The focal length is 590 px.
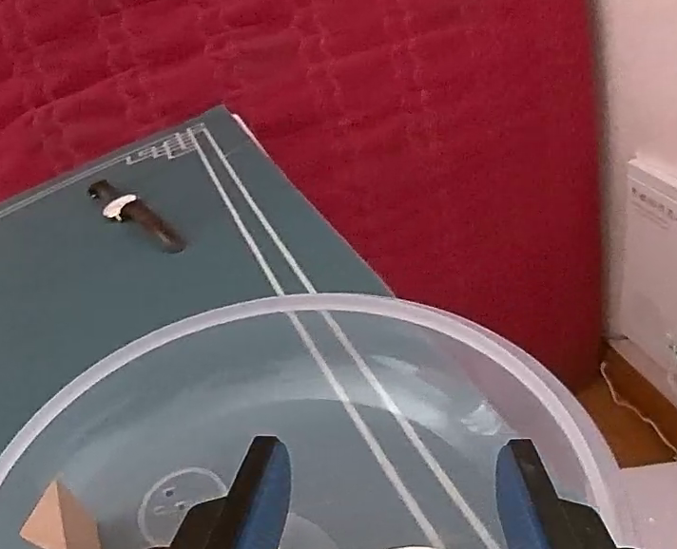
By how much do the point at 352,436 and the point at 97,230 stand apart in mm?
305

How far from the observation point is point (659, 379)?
2.838ft

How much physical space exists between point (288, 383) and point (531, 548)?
0.546 ft

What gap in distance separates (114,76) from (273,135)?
18.9cm

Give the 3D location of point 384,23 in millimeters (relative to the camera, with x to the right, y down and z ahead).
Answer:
(48, -285, 622)

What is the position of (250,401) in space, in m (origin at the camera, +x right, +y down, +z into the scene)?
(-0.037, 0.053, 0.242)

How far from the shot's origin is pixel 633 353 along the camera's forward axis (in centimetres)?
91.8

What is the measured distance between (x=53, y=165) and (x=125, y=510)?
1.573 ft

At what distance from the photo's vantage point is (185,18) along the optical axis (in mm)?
557

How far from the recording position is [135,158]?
547 mm

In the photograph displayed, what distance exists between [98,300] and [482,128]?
1.779 ft

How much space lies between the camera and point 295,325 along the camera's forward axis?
23.9cm

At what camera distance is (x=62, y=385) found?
0.287 m

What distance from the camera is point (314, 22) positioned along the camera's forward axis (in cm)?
59.8

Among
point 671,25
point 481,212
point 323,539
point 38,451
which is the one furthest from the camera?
point 481,212

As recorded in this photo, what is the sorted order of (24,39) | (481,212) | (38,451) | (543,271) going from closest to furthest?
(38,451) < (24,39) < (481,212) < (543,271)

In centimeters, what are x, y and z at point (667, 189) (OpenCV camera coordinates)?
(44.4, -12.1, 70.6)

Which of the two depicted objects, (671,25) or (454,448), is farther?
(671,25)

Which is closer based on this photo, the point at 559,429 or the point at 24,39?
the point at 559,429

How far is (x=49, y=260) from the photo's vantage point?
413mm

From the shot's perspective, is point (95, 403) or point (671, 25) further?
point (671, 25)

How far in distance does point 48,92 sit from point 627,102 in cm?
73.7

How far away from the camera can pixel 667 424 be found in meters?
0.874
